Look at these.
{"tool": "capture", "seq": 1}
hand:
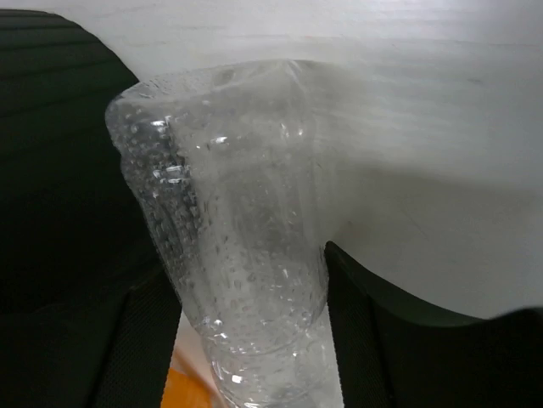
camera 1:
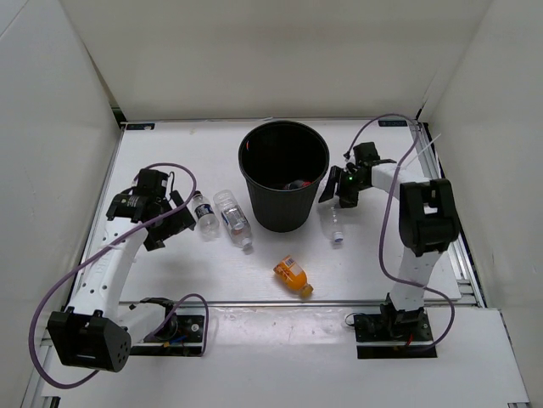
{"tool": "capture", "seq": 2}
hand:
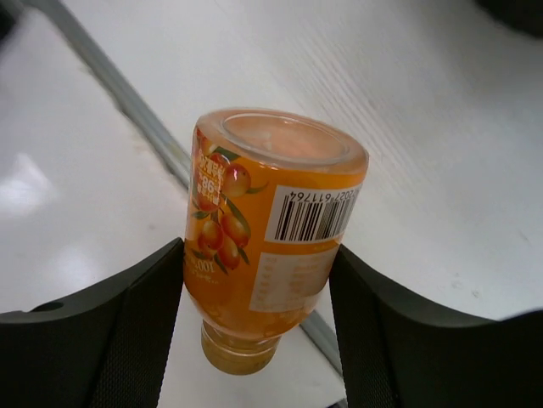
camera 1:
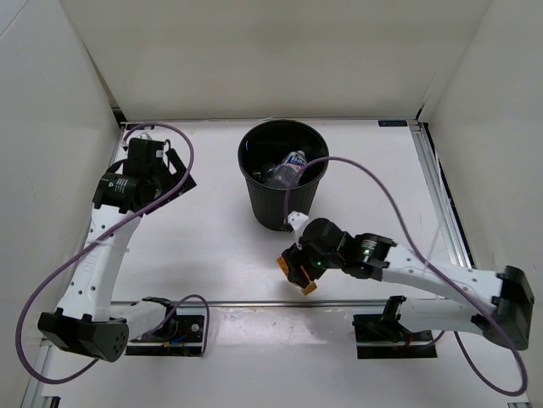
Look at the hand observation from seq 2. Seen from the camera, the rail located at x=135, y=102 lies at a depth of 252 mm.
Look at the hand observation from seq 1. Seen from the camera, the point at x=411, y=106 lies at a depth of 100 mm.
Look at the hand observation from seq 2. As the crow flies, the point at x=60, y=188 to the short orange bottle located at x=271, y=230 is 249 mm.
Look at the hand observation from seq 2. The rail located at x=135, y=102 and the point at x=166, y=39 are 52 mm apart.
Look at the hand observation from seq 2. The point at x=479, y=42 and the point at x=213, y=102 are 174 mm apart.
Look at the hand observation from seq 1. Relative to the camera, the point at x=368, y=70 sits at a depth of 101 mm.
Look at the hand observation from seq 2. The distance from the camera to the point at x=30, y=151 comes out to 275 mm.
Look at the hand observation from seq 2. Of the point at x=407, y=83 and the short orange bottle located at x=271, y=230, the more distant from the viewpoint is the point at x=407, y=83.
